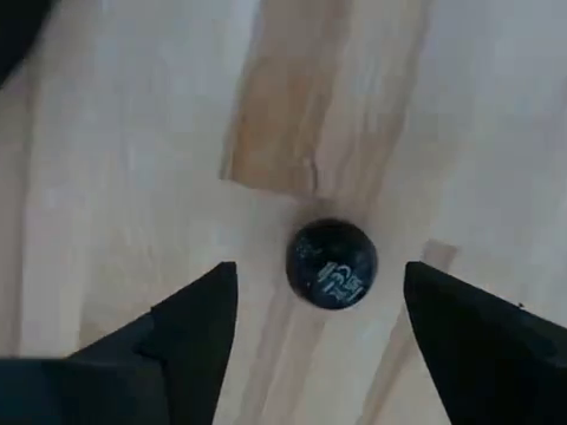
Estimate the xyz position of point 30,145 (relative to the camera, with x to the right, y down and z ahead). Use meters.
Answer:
(-0.099, -0.026, 0.151)

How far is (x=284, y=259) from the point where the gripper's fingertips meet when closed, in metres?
0.066

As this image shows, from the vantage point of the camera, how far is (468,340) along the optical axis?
0.075m

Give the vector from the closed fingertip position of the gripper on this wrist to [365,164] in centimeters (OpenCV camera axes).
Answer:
(2.4, -4.1, 5.6)

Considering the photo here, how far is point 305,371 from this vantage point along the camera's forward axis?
7.59 inches

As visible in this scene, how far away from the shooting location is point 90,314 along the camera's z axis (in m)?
0.173

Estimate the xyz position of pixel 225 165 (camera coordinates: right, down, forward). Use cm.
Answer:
(-2.4, -1.9, 16.0)

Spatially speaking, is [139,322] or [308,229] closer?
[139,322]

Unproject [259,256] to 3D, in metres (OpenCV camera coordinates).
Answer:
(-0.011, 0.020, 0.173)

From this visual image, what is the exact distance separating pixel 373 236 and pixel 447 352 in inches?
3.72

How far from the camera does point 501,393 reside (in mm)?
66

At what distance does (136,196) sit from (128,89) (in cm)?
4.3

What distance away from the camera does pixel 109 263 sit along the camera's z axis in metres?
0.168

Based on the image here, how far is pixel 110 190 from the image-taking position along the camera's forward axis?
6.25 inches

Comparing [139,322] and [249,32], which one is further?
[249,32]

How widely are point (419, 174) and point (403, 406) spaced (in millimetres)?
128

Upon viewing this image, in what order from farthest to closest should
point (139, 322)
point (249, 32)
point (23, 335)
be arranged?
1. point (23, 335)
2. point (249, 32)
3. point (139, 322)

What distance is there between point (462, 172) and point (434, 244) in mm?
36

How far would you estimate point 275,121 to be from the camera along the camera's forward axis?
157 millimetres

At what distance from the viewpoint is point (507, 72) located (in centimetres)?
15.9

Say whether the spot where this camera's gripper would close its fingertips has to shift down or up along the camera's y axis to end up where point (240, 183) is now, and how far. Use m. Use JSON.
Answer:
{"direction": "up", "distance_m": 0.033}

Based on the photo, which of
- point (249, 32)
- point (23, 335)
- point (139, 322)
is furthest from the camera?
point (23, 335)

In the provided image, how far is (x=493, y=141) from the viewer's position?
16.7 centimetres

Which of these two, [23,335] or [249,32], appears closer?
[249,32]

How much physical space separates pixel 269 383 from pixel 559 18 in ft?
0.684

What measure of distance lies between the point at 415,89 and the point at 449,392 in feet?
0.391

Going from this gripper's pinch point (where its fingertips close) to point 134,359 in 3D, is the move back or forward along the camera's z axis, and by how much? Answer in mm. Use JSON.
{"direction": "back", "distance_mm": 53}
